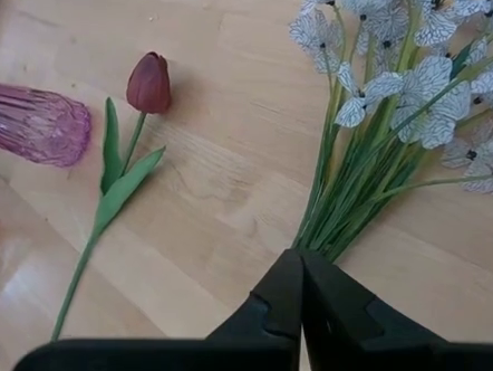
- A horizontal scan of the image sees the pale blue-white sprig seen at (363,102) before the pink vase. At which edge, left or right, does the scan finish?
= left
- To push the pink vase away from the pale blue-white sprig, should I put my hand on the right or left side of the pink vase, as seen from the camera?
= right
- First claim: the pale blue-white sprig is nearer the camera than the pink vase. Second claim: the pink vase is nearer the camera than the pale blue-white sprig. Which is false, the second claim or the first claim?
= the second claim
